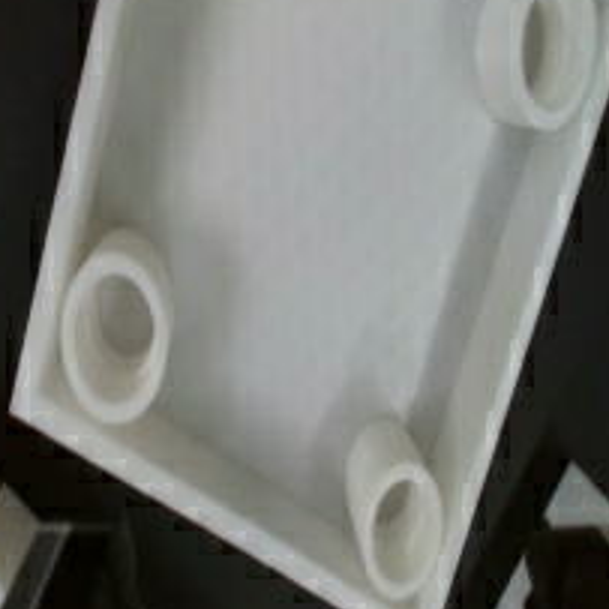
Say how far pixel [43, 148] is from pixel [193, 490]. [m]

Roughly 0.086m in a straight line.

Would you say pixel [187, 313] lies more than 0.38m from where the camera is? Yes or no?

no

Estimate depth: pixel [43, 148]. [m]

0.166m, roughly.

